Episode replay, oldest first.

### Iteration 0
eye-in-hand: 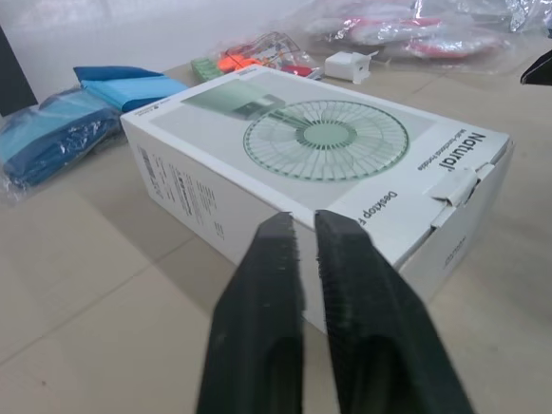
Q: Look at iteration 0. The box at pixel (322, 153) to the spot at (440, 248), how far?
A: about 85 millimeters
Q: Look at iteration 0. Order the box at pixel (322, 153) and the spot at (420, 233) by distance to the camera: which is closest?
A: the spot at (420, 233)

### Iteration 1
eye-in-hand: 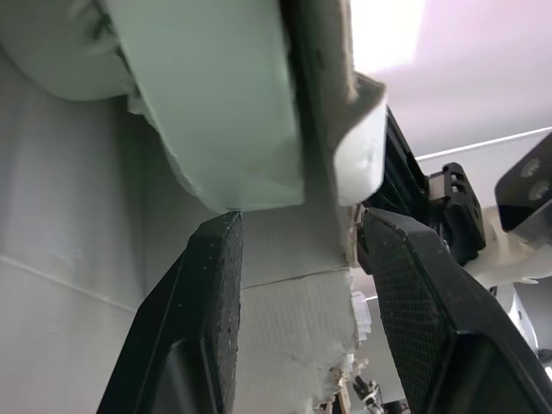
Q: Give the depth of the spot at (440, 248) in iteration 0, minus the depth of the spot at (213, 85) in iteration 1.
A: 131 millimeters
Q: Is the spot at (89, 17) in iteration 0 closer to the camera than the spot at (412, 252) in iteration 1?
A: no
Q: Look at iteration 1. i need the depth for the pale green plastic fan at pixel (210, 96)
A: about 67 millimeters
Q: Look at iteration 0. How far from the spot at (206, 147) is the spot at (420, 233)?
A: about 141 millimeters
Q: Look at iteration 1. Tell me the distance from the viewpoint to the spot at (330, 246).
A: about 121 millimeters
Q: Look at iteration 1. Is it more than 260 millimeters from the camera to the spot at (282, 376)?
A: no
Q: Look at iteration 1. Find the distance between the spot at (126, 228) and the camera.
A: about 135 millimeters
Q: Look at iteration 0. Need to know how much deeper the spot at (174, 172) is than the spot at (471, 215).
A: about 51 millimeters
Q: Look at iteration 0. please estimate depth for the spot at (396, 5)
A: about 581 millimeters
